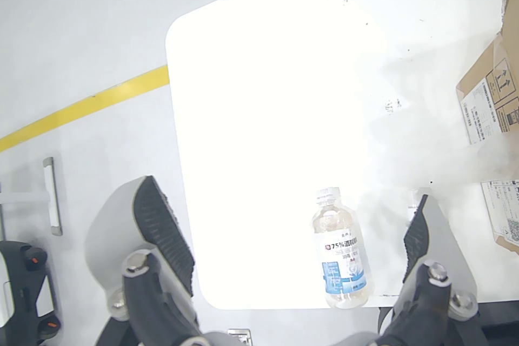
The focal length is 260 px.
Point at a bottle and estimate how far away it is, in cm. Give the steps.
Pixel: (342, 254)
Edges: (325, 187), (353, 308)
Span in pixels = sqrt((353 - 325)^2 + (308 - 187)^2) = 124 px
Physical span ≈ 17.9 cm
Depth = focal length * physical span / span in pixels = 260 * 17.9 / 124 = 37.5 cm
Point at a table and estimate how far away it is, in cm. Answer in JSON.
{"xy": [281, 75], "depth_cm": 45.6}
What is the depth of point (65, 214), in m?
1.51
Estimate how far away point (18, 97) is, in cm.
167.9
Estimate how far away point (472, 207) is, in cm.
37.2
